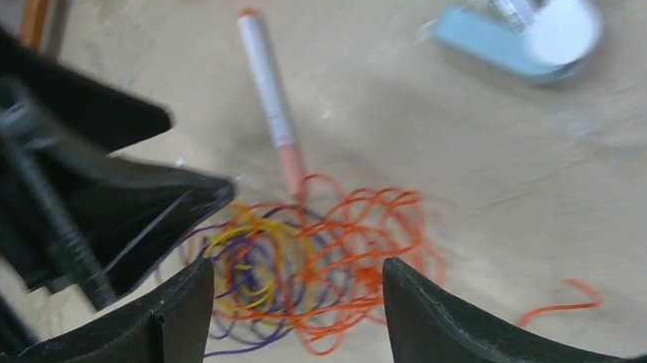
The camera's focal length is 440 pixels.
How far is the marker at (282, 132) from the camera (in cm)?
28.0
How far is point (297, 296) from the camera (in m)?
0.27
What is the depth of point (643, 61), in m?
0.19
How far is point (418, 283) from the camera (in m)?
0.11
